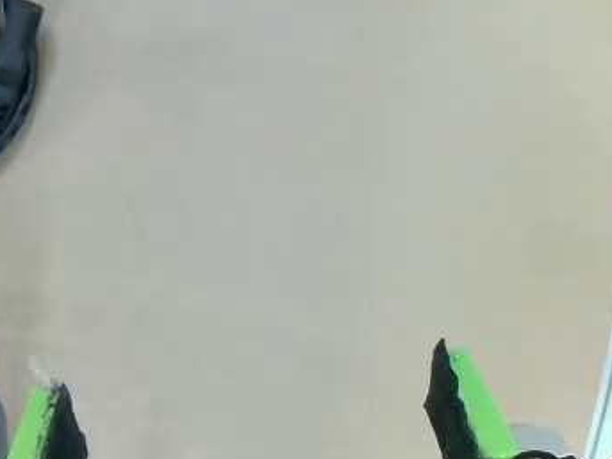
**Question:** With the spot at pixel (8, 109) as zero, what's the depth of the spot at pixel (564, 243)?
**Answer:** 0.048 metres

**Question:** With the spot at pixel (461, 384) as zero, what's the depth of the spot at pixel (400, 300)?
**Answer:** 0.183 metres

**Question:** What's the distance to the spot at pixel (145, 288) from the camera position?
**Answer:** 0.294 metres

**Question:** From this vantage point, how far off is the spot at pixel (322, 252)?
**Answer:** 0.301 metres

**Question:** Checking: how far is the spot at pixel (295, 304) from my camera right now?
**Answer:** 0.302 metres

